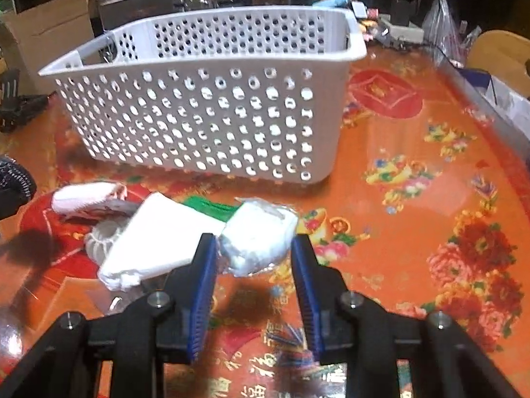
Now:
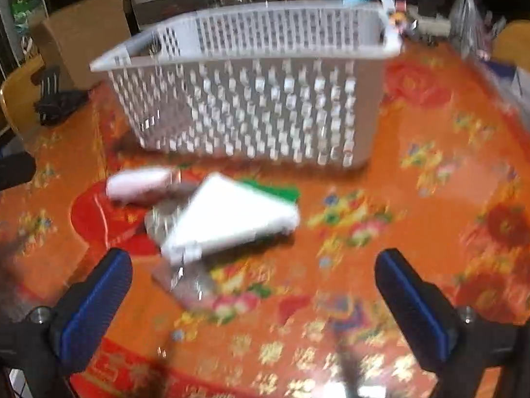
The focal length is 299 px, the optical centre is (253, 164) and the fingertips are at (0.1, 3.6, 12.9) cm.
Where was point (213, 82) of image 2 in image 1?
[158, 89]
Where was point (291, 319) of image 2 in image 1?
[239, 352]
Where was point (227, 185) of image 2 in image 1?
[169, 204]
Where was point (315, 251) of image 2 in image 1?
[267, 278]
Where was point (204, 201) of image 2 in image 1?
[143, 221]
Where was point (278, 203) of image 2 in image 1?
[224, 223]
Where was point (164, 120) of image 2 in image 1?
[111, 130]
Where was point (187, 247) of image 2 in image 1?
[125, 272]
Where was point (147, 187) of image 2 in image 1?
[88, 204]
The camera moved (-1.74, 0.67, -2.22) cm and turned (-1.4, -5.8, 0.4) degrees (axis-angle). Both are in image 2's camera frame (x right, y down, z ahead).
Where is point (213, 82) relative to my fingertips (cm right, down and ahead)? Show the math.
Match in image 1: (158, 89)
Lens distortion: too large to triangulate
Depth by eye ≈ 24.0 cm
Right of the camera ≈ -3.3 cm
Down from the camera ≈ -6.8 cm
Offset = (right, down, depth) - fingertips = (-3.3, -6.8, 24.0) - (0.1, 3.6, 12.9) = (-3.4, -10.4, 11.1) cm
Between the fingers? no
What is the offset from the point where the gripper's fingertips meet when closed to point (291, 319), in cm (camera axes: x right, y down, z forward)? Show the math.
Match in image 1: (239, 352)
Lens distortion: too large to triangulate
Depth by eye ≈ 18.0 cm
Right of the camera ≈ 2.5 cm
Down from the camera ≈ 10.4 cm
Offset = (right, down, depth) - fingertips = (2.5, 10.4, 18.0) - (0.1, 3.6, 12.9) = (2.4, 6.8, 5.1) cm
Between the fingers? no
